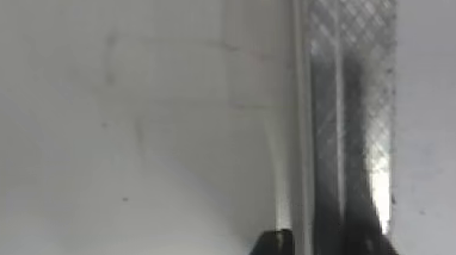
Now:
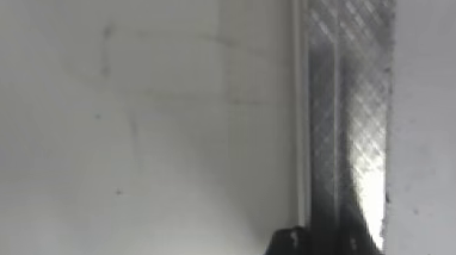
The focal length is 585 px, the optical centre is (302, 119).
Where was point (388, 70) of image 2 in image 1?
[390, 71]
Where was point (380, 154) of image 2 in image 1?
[384, 155]
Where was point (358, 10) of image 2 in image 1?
[359, 11]
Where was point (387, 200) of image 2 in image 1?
[392, 201]
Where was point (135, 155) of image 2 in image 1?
[143, 162]
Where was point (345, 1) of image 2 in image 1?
[345, 3]
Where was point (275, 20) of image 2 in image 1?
[277, 24]
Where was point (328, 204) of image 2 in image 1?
[333, 206]
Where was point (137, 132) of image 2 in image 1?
[144, 140]
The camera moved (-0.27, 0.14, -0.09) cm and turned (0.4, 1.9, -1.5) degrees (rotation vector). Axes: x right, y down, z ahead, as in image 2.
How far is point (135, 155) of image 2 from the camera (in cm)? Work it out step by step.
Same point in image 1: (143, 162)
Lens distortion: small
Corrected for the turn = (143, 162) rotated by (-0.4, -1.9, 1.5) degrees = (121, 162)
Disparity in x = 121 − 135 = -14 px
Pixels from centre = 121 − 302 = -181 px
Depth = (focal length × move right − pixels from centre × move ahead) / disparity = (585 × (-0.27) − (-181) × (-0.09)) / (-14) = (-157.95 − 16.29) / (-14) = -174.24 / (-14) = 12.4 cm
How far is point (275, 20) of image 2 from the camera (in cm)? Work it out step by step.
Same point in image 1: (277, 24)
Lens distortion: small
Corrected for the turn = (277, 24) rotated by (-0.4, -1.9, 1.5) degrees = (260, 27)
Disparity in x = 260 − 275 = -15 px
Pixels from centre = 260 − 302 = -42 px
Depth = (focal length × move right − pixels from centre × move ahead) / disparity = (585 × (-0.27) − (-42) × (-0.09)) / (-15) = (-157.95 − 3.78) / (-15) = -161.73 / (-15) = 10.8 cm
